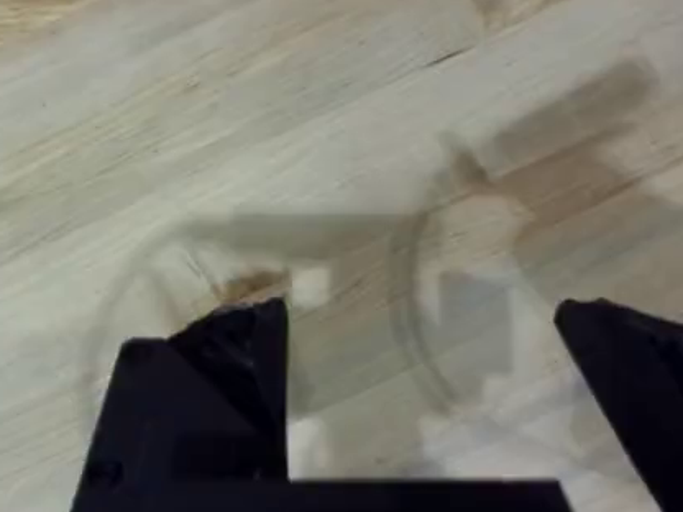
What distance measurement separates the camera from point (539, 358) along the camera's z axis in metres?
0.418

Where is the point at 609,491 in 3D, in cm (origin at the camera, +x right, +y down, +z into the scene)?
(18.0, 15.9, 41.7)

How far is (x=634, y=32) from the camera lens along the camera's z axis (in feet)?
1.431

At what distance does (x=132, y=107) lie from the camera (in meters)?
0.401

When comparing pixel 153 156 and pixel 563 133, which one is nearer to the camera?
pixel 153 156

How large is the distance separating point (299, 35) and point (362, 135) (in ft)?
0.268

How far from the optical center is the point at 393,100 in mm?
418

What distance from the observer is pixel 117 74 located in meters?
0.402

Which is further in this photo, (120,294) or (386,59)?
(386,59)

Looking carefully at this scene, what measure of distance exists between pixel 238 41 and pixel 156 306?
0.190 m

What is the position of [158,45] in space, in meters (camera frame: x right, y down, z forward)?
(-0.126, -0.145, 0.405)

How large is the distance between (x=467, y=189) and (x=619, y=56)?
140mm

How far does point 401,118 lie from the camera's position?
0.418 m

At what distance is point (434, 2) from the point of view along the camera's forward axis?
42.4 centimetres

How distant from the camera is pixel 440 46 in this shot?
0.423m

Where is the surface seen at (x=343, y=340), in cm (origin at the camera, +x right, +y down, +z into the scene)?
(0.1, 5.7, 40.6)

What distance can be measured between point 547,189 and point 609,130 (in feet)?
0.195

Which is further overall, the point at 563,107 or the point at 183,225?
the point at 563,107

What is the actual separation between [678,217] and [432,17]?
0.713 ft

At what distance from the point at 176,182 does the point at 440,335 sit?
0.682 feet

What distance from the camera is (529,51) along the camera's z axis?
42.9 centimetres
